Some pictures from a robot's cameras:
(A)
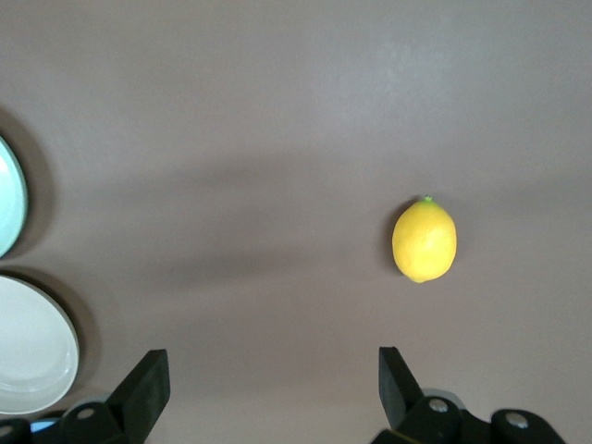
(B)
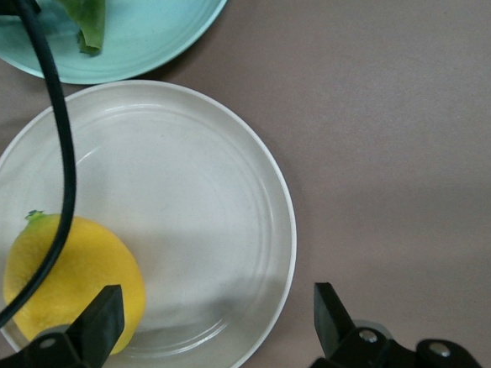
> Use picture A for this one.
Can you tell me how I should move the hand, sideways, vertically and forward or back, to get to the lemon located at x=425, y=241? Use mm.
138 mm to the right; 19 mm up; 193 mm forward
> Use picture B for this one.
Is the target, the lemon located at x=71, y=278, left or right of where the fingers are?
left
